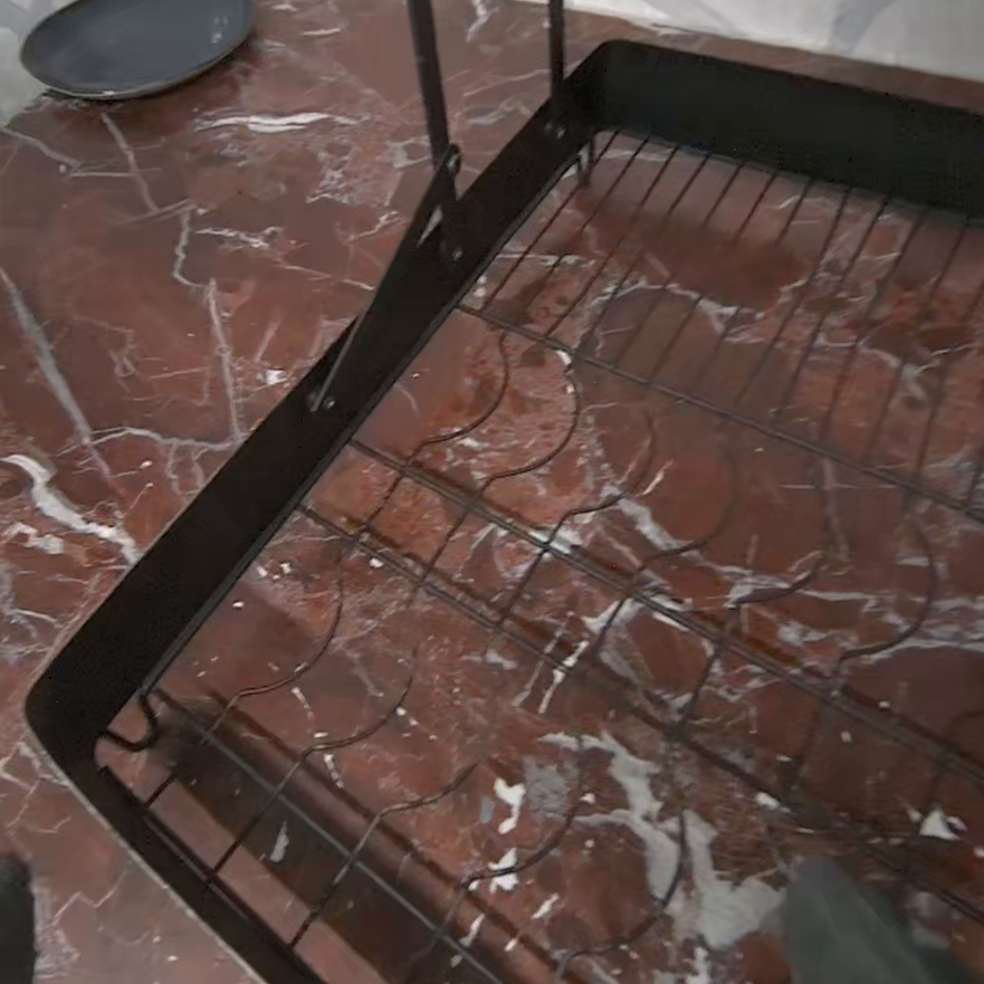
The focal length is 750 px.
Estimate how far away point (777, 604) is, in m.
0.299
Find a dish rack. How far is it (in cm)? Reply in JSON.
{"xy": [715, 553], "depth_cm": 31.5}
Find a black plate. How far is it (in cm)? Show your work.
Position in the image: (120, 46)
Edge pixels: (31, 73), (249, 0)
Apparent span = √((249 - 31)² + (73 - 0)²) = 230 px
Real span ≈ 18.5 cm
Distance = focal length × real span / apparent span = 750 × 18.5 / 230 = 60.3 cm
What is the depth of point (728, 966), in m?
0.240
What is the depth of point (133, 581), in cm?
27.0
